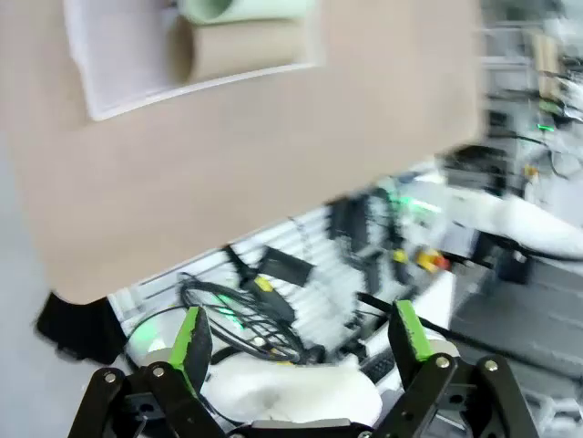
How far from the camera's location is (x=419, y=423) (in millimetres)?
72

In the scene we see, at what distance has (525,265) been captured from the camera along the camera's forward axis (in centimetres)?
280.1

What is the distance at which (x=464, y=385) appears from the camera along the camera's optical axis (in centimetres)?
8.7

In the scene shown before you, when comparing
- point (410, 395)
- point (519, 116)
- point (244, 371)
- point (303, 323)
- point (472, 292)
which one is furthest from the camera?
point (472, 292)

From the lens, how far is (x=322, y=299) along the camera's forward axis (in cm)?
85.2

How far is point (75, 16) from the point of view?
26.7 cm

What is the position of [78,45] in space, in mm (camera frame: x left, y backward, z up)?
(244, -283, 205)

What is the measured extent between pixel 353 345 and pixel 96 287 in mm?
779

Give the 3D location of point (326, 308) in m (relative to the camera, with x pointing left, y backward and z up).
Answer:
(-0.095, -0.868, -0.230)

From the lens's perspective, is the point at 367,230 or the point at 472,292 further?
the point at 472,292

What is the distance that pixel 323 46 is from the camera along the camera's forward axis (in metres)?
0.487

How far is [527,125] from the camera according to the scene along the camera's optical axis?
194.5 centimetres

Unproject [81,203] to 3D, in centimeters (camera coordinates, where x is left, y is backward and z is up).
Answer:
(24.8, -33.6, 2.3)

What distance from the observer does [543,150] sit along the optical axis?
2017 mm

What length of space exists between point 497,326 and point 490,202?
293.5 cm

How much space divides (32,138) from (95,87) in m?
0.095

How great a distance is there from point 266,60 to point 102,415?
382 millimetres

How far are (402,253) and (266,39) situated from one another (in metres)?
0.794

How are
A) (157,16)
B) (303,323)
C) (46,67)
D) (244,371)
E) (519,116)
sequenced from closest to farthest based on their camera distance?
(46,67)
(157,16)
(244,371)
(303,323)
(519,116)

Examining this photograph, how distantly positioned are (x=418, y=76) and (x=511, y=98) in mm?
2178

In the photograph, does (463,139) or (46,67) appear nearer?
(46,67)

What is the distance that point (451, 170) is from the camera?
95.06 inches

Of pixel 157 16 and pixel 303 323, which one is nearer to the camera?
pixel 157 16
